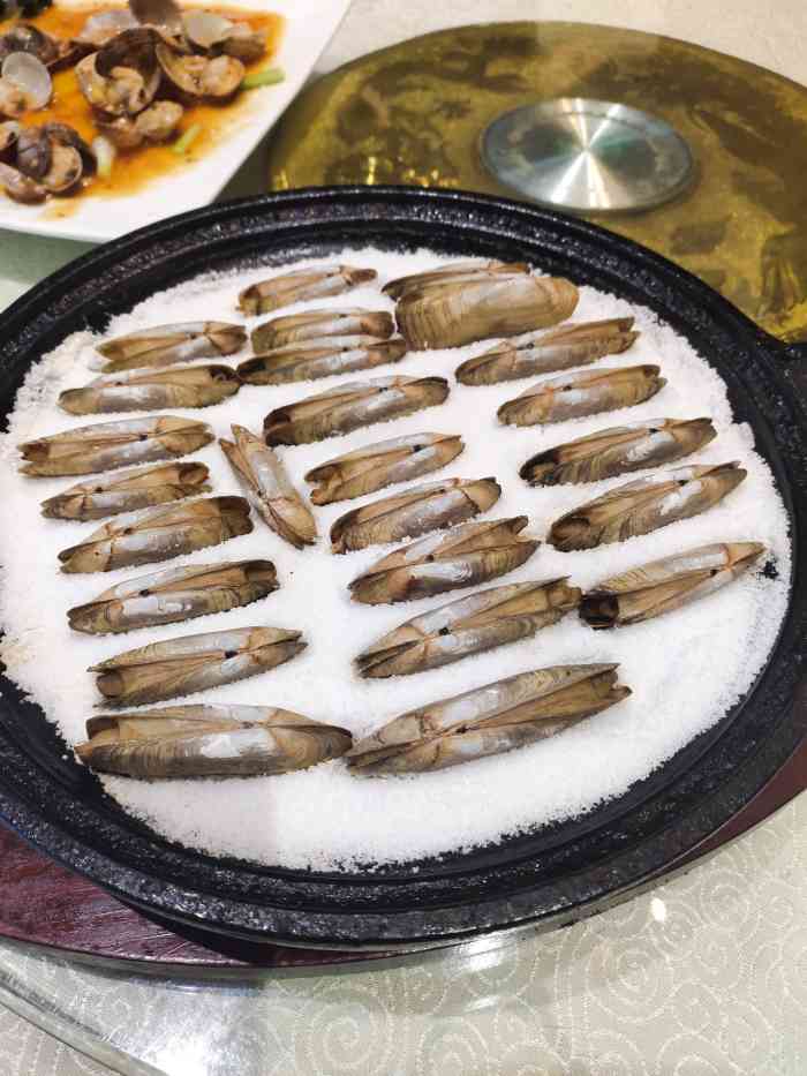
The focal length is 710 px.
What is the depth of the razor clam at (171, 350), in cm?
26.9
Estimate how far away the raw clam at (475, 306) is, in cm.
27.7
